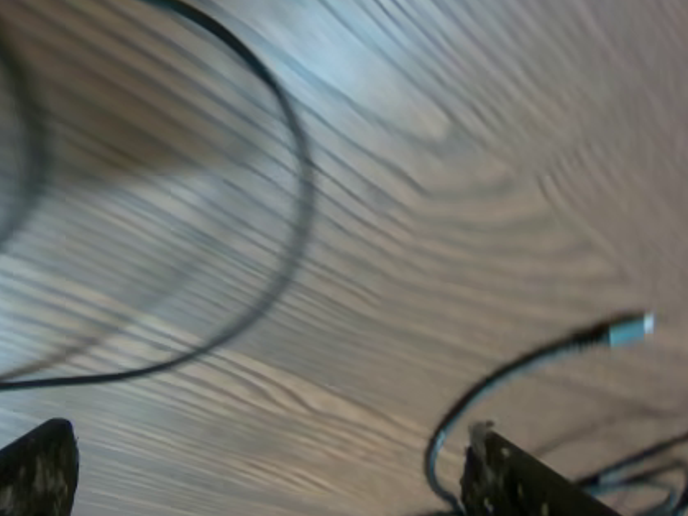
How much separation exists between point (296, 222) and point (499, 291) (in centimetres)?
10.8

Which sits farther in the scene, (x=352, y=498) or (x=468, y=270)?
(x=352, y=498)

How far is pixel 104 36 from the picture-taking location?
0.15m

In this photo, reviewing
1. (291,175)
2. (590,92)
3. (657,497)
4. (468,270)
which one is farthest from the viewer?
(657,497)

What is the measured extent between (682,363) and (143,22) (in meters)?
0.34

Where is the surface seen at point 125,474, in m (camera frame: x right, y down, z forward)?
(-0.101, 0.101, 0.236)

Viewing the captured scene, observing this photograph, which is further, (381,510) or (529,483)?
(381,510)

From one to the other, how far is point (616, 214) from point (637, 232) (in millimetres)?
20

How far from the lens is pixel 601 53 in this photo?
211 millimetres

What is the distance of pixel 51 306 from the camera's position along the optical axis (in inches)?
7.23

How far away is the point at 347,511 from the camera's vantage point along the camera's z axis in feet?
1.00

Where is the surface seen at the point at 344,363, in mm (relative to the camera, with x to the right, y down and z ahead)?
(-1, 49, 246)

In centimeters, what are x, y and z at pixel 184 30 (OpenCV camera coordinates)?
(-4.8, -6.9, 15.6)

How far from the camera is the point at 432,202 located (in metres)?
0.22

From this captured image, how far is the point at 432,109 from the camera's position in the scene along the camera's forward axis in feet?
0.65

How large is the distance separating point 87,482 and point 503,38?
0.25 metres

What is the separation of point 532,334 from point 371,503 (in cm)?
13.3

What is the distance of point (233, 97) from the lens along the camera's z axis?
0.17m

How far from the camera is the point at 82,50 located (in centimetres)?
14.9

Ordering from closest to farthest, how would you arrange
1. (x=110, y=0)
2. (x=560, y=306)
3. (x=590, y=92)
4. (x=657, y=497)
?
(x=110, y=0) → (x=590, y=92) → (x=560, y=306) → (x=657, y=497)

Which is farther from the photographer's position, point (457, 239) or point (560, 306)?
point (560, 306)

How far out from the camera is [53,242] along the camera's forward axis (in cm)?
17.2

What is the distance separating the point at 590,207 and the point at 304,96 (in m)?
0.14
